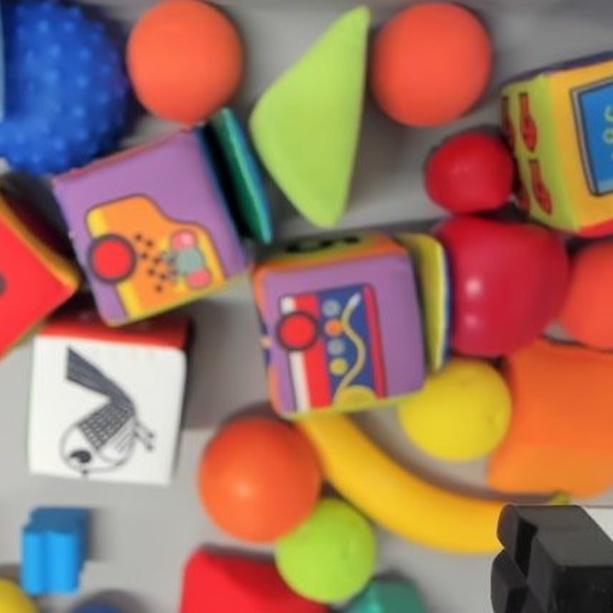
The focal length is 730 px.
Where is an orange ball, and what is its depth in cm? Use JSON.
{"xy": [258, 479], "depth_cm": 40.6}
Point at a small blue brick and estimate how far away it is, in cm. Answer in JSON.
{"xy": [53, 546], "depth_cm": 45.0}
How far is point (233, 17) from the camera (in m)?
0.396
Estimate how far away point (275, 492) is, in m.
0.407
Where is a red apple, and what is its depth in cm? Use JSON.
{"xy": [501, 281], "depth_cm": 37.4}
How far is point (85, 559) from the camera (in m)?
0.490
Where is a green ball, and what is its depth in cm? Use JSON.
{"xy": [325, 551], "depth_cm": 42.7}
